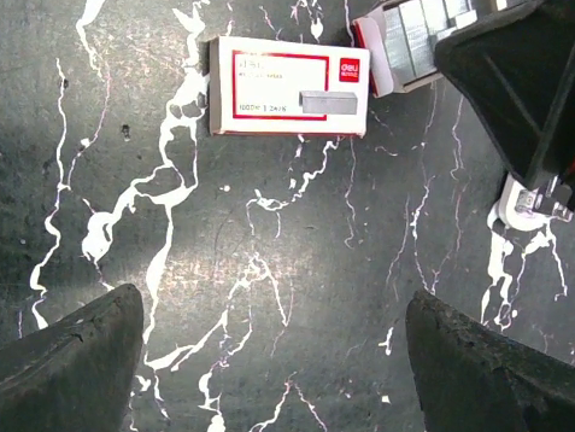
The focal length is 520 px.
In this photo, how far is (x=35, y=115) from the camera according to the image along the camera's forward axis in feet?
0.648

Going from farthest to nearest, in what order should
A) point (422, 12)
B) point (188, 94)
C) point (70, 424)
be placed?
point (422, 12) > point (188, 94) > point (70, 424)

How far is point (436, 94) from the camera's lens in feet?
0.878

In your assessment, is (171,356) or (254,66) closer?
(254,66)

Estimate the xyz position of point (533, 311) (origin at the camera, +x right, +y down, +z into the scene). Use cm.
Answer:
(15.3, 6.0, 32.3)

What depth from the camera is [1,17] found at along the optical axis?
188mm

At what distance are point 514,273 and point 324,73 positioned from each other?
175mm

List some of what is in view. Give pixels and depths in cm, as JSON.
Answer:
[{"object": "sleeve", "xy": [289, 86], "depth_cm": 21.9}]

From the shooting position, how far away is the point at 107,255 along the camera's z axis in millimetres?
216

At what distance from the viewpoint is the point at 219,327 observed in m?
0.242

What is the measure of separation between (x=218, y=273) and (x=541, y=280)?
0.679 feet

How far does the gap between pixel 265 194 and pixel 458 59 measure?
98 millimetres

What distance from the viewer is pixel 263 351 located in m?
0.253

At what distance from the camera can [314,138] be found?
0.245 metres

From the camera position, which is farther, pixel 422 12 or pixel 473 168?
pixel 473 168

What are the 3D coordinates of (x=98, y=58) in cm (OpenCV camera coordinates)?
(-7.3, -6.1, 20.3)

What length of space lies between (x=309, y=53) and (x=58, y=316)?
0.494 ft

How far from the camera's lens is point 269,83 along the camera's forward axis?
8.49 inches
